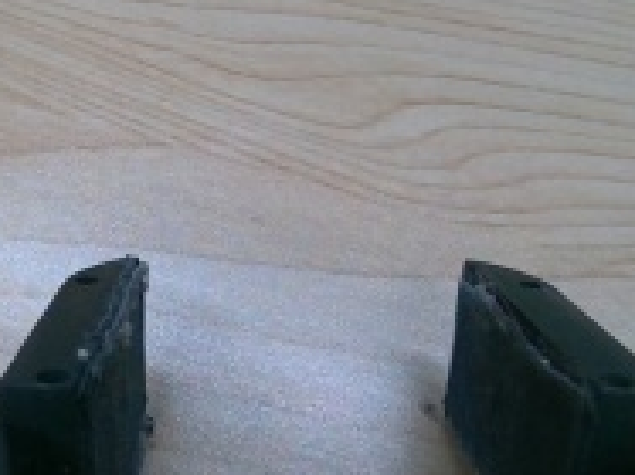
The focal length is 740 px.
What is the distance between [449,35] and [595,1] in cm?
3.4

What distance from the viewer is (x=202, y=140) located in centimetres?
13.5

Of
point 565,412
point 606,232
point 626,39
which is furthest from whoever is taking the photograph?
point 626,39

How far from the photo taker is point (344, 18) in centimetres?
15.6

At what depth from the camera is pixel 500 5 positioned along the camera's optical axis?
0.534ft

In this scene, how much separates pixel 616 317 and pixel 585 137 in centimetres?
3.8

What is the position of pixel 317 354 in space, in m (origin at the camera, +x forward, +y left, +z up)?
(0.113, 0.000, -0.018)

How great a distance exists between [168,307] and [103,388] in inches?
1.73

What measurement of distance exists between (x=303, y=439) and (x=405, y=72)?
77 millimetres

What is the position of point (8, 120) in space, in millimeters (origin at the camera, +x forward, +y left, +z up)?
(133, 57, 22)

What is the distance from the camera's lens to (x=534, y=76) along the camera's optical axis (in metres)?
0.152

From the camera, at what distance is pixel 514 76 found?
0.151 m

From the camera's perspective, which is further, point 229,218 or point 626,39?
point 626,39

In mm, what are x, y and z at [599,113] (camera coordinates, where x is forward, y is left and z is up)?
(148, -53, 23)

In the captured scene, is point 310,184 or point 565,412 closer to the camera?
point 565,412

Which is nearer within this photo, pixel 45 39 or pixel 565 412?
pixel 565 412

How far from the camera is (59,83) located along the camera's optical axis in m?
0.139

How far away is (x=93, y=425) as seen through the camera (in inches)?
2.64

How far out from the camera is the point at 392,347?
11.5 cm

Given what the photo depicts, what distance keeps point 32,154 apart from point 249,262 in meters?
0.045

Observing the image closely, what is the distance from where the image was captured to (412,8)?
0.160m

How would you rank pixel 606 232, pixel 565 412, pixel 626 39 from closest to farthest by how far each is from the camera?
pixel 565 412
pixel 606 232
pixel 626 39

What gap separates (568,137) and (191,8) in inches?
3.08
